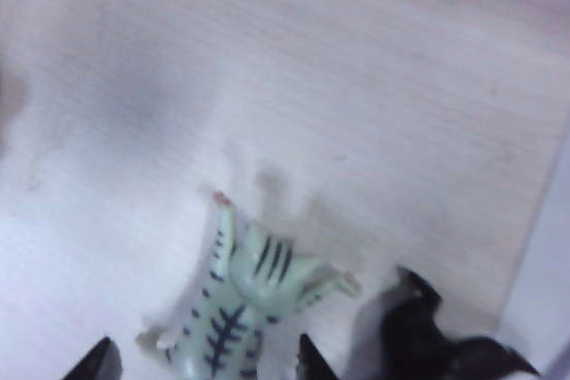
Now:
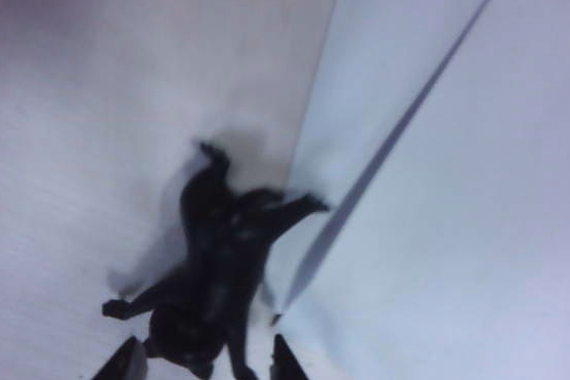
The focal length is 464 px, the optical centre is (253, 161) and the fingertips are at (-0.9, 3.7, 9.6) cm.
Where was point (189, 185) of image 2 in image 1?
[393, 313]
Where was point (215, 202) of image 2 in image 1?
[417, 334]
